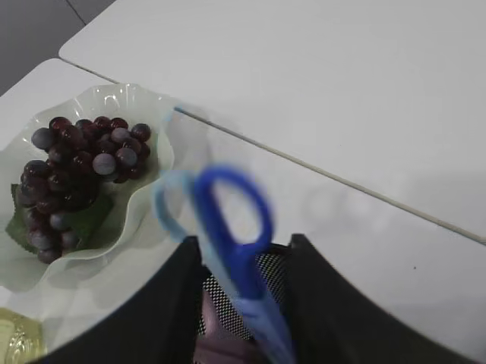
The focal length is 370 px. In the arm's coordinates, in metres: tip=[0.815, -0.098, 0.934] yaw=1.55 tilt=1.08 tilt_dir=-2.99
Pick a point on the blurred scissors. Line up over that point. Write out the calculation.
Blurred scissors: at (231, 219)
Going straight down, the gripper lands at: (309, 339)
Gap right in the picture ≈ -0.054 m
Gap up in the picture ≈ 0.098 m
Picture right, in the arm's axes = (cos(yaw), sin(yaw)) = (cos(1.55), sin(1.55)) = (0.021, 1.000)
Picture up, in the arm's axes = (-sin(yaw), cos(yaw)) = (-1.000, 0.021)
Move = gap right × picture right + gap up × picture up = -0.054 × (0.021, 1.000) + 0.098 × (-1.000, 0.021) = (-0.099, -0.052) m
Goal = tip + move = (0.815, -0.098) + (-0.099, -0.052) = (0.716, -0.150) m
Distance to move = √((-0.099)² + (-0.052)²) = 0.112 m
Already lined up (within 0.02 m)? 0.112 ≥ 0.02, so no
